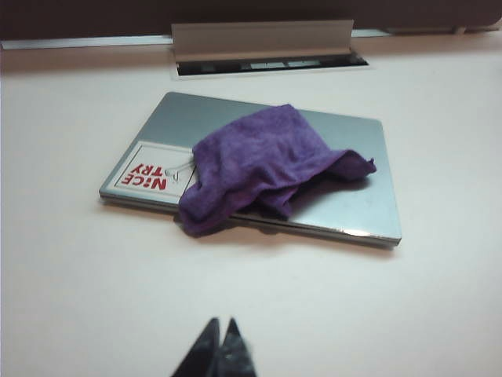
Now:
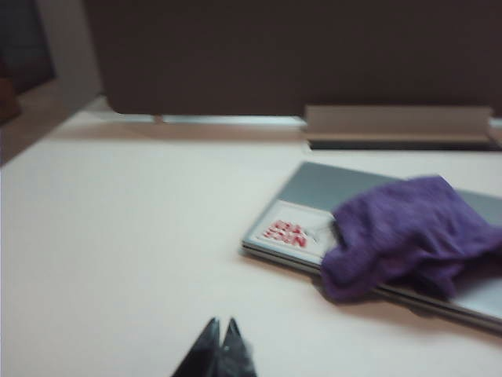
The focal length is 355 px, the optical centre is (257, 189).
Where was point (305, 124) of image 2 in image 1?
[173, 44]
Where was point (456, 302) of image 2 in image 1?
[292, 220]
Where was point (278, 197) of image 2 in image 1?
[139, 138]
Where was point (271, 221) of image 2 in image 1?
[131, 166]
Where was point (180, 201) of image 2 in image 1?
[31, 151]
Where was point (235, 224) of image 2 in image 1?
[96, 171]
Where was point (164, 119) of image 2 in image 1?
[4, 46]
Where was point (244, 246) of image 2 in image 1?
[103, 196]
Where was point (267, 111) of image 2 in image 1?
[129, 31]
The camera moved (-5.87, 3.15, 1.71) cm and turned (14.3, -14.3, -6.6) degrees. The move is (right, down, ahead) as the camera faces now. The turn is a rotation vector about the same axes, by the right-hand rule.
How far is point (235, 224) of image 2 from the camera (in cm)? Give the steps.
In image 1: (96, 171)
Lens distortion: small
Without the rotation = (96, 171) rotated by (-14.3, 14.3, 6.6) degrees = (191, 246)
Shift in x = 191 - 235 = -44 px
Pixels from centre = 191 - 257 = -66 px
Depth = (focal length * move right - pixels from centre * move ahead) / shift = (355 * (-5.87) - (-66) * 1.71) / (-44) = (-2083.85 - (-112.86)) / (-44) = -1970.99 / (-44) = 44.8 cm
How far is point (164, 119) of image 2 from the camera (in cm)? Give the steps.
In image 1: (4, 46)
Lens distortion: small
Without the rotation = (4, 46) rotated by (-14.3, 14.3, 6.6) degrees = (141, 134)
Shift in x = 141 - 164 = -23 px
Pixels from centre = 141 - 257 = -116 px
Depth = (focal length * move right - pixels from centre * move ahead) / shift = (355 * (-5.87) - (-116) * 1.71) / (-23) = (-2083.85 - (-198.36)) / (-23) = -1885.49 / (-23) = 82.0 cm
